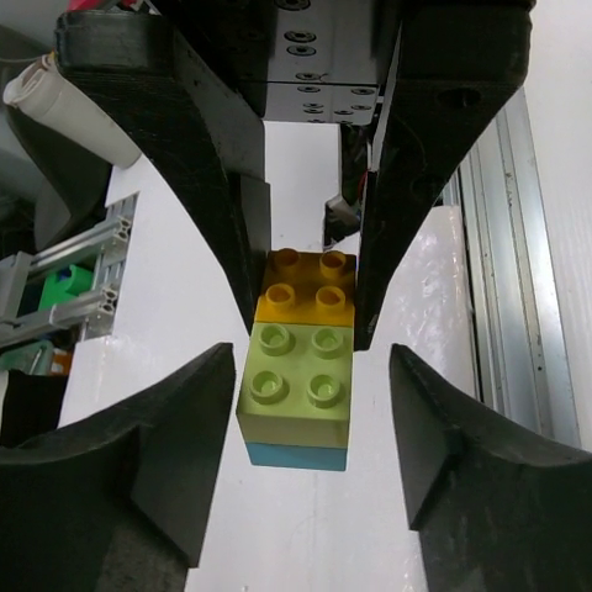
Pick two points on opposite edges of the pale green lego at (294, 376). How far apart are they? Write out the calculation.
Physical size ≈ 3.5 cm
Edge pixels: (291, 444), (298, 324)
Size in the image = √((298 - 291)² + (444 - 324)²) = 120 px
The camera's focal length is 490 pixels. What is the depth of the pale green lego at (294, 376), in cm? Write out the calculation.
Distance from the camera = focal length · physical size / size in the image = 490 · 3.5 / 120 = 14.3 cm
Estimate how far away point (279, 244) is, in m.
0.56
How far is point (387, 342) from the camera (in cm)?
42.8
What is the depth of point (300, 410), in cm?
13.2
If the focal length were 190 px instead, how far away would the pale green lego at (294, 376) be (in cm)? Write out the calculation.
Distance from the camera = focal length · physical size / size in the image = 190 · 3.5 / 120 = 5.5 cm
